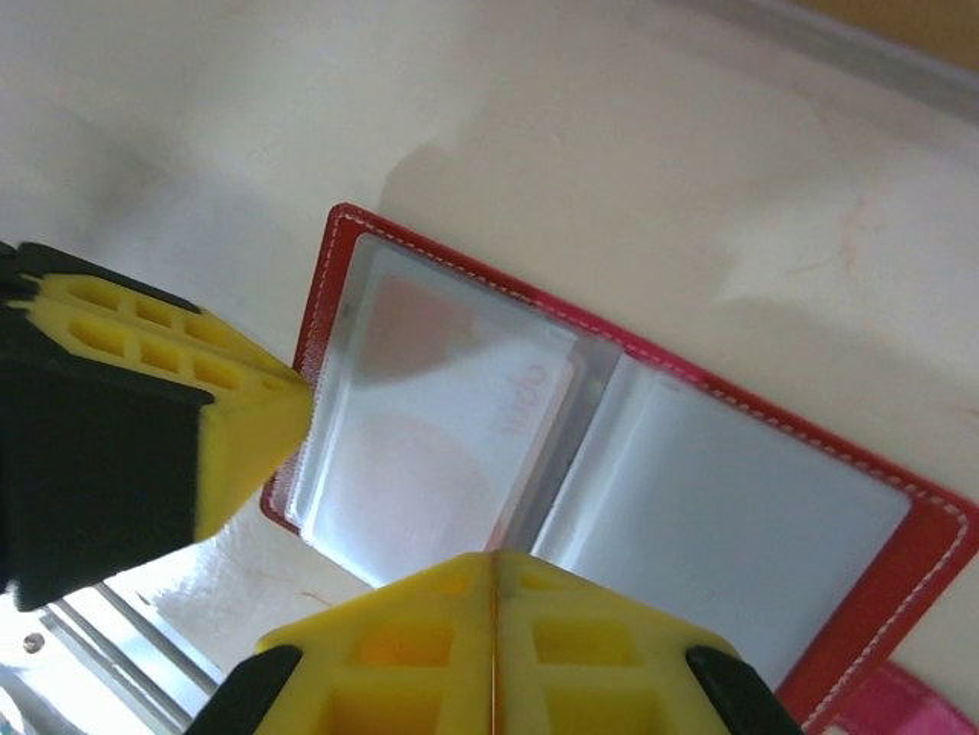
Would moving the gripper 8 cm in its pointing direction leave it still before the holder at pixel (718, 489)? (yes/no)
No.
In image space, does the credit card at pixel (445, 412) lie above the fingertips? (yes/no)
Yes.
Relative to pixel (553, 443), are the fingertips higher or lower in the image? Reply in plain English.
In the image, the fingertips appear lower than pixel (553, 443).
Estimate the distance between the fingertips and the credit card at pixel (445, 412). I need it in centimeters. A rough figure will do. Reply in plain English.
Distance from the fingertips to the credit card at pixel (445, 412): 6 cm.
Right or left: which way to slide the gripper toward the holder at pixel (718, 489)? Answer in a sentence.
In this image, the holder at pixel (718, 489) sits on the gripper's right.
